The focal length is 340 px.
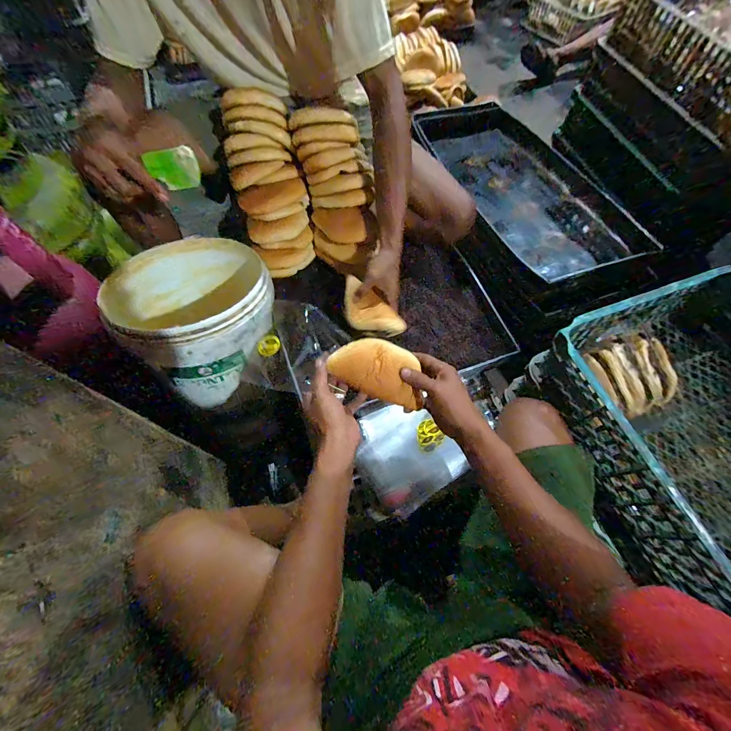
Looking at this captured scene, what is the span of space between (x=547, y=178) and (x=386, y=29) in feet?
2.530

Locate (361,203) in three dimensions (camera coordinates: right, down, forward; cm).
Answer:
(-0.9, -32.9, 68.5)

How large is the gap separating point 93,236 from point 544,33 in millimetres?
2487

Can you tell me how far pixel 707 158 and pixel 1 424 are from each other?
58.67 inches

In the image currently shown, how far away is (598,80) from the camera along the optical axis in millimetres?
1098

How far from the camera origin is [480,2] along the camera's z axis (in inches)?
77.63

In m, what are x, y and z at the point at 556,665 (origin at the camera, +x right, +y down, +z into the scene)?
(0.215, 0.338, 0.380)

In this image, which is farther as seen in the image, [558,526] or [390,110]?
[390,110]

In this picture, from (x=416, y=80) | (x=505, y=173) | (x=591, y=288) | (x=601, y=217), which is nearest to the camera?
(x=591, y=288)

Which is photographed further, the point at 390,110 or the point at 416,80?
the point at 416,80

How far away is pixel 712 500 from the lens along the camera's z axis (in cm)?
59.7

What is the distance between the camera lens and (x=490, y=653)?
0.359m

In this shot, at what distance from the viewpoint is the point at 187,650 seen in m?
0.394

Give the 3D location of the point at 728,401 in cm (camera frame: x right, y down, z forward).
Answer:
(70.2, 7.0, 65.3)

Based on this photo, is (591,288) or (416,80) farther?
(416,80)

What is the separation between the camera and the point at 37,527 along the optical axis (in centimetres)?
28.9

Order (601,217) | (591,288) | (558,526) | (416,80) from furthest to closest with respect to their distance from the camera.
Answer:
(416,80) > (601,217) > (591,288) > (558,526)

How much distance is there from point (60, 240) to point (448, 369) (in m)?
0.814

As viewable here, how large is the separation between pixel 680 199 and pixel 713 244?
6.85 inches

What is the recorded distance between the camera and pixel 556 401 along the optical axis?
66.4cm

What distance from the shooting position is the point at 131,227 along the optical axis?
738 mm

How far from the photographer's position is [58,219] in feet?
2.265

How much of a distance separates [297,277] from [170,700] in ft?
2.383
